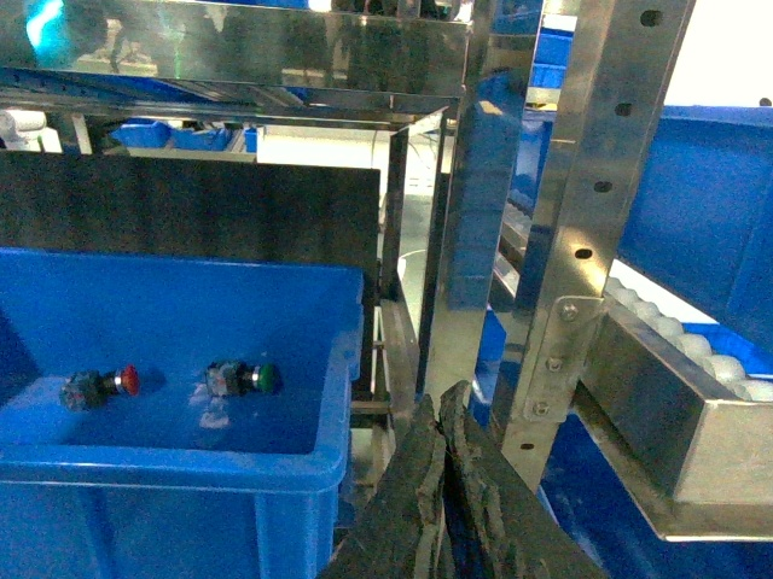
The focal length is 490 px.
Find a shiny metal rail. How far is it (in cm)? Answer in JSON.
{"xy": [626, 41], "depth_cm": 28.6}
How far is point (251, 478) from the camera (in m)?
0.256
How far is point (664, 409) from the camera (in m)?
0.295
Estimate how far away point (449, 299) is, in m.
0.331
